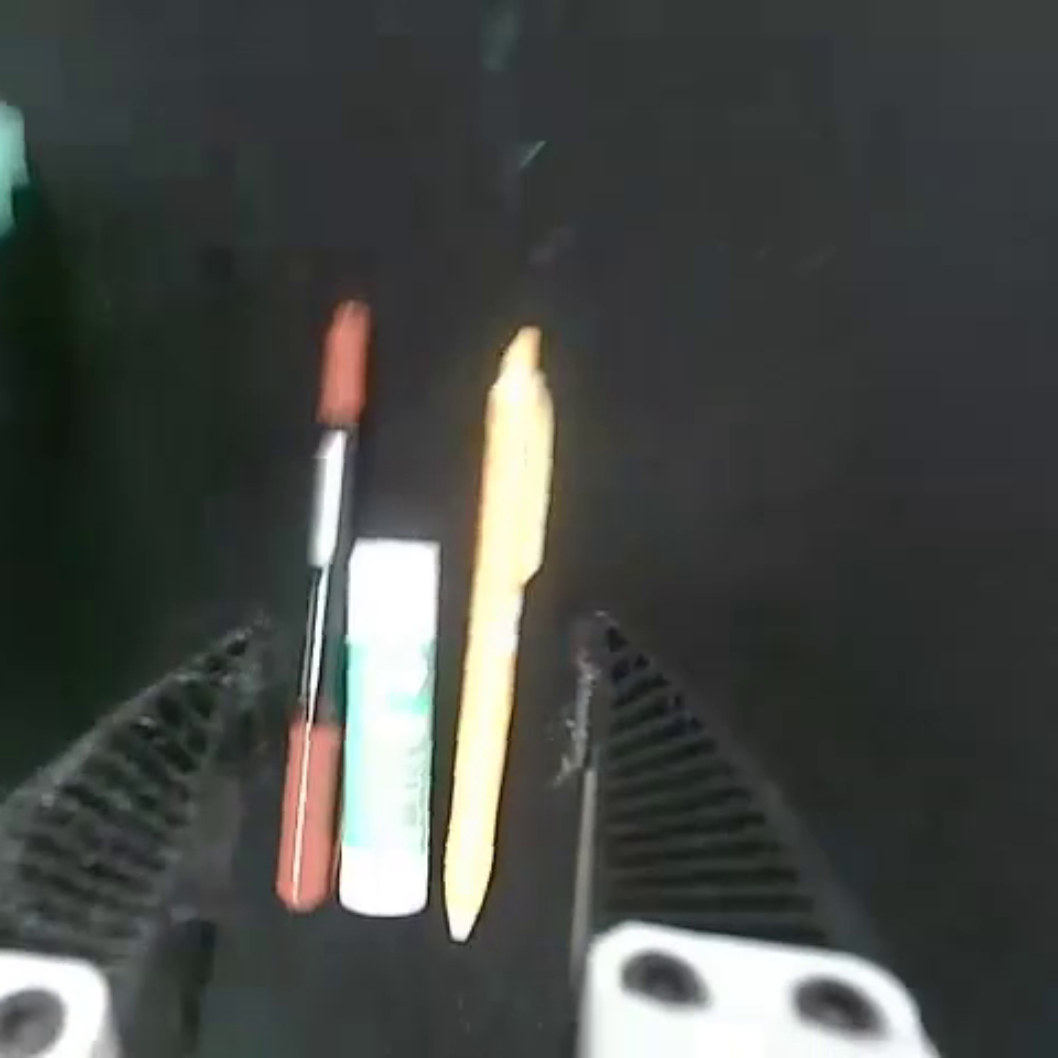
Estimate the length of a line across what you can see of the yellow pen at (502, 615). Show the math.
True span ≈ 14.5 cm
Endpoints: (473, 930), (529, 326)
Apparent span = √((529 − 473)² + (930 − 326)²) = 607 px
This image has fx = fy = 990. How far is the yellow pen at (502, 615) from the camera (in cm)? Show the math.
Distance from the camera = focal length × true span ÷ apparent span = 990 × 14.5 ÷ 607 = 23.6 cm
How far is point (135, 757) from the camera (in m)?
0.106
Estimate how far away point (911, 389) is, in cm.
25.6
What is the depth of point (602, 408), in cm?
24.7
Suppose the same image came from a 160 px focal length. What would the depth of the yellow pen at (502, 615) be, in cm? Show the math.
Distance from the camera = focal length × true span ÷ apparent span = 160 × 14.5 ÷ 607 = 3.8 cm
